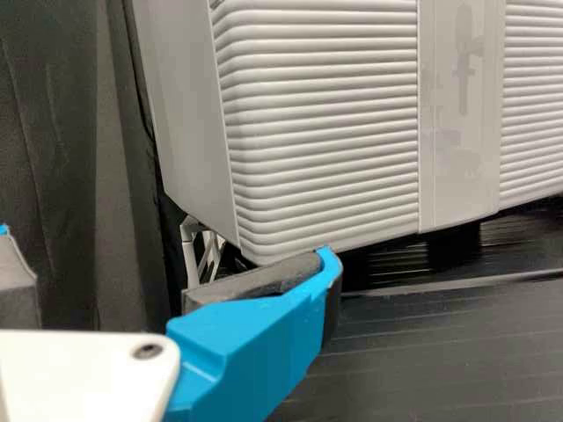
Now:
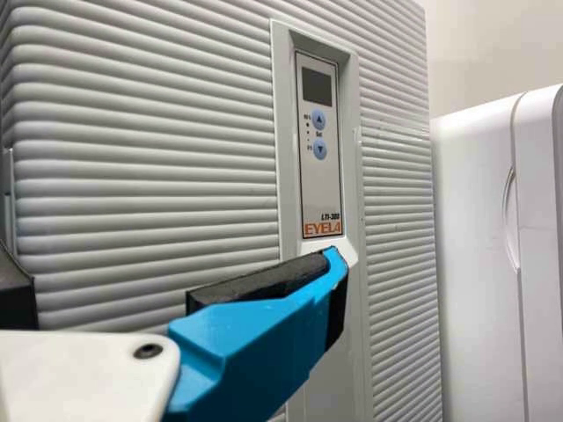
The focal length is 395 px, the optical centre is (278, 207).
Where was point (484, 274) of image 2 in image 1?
out of view
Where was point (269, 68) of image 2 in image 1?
out of view
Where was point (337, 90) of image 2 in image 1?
out of view
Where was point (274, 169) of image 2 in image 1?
out of view
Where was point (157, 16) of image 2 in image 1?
out of view
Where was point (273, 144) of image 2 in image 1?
out of view
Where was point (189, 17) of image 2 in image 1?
out of view
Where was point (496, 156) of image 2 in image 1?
out of view
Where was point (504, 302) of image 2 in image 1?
out of view
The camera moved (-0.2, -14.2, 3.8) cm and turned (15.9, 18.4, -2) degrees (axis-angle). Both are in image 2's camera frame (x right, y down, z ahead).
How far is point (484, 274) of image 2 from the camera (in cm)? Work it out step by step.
In image 1: out of view, so can't triangulate
Depth ≈ 31.0 cm
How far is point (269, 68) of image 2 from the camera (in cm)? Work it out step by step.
In image 1: out of view, so can't triangulate
Depth ≈ 21.6 cm
